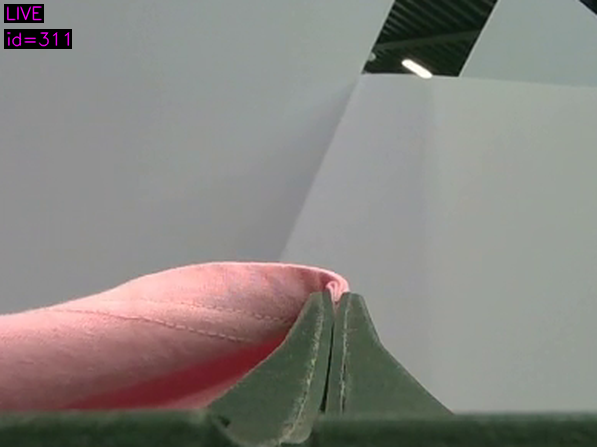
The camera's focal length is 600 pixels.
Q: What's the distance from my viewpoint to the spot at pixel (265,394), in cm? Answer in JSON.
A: {"answer_cm": 8.6}
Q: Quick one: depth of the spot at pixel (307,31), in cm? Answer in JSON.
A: {"answer_cm": 82.5}
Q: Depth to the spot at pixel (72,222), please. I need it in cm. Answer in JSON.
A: {"answer_cm": 78.3}
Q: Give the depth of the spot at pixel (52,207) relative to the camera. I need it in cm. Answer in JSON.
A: {"answer_cm": 77.3}
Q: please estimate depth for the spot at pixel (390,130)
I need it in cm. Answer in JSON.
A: {"answer_cm": 78.9}
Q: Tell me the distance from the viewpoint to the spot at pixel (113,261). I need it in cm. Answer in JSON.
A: {"answer_cm": 80.8}
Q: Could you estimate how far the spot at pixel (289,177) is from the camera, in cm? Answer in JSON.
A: {"answer_cm": 86.0}
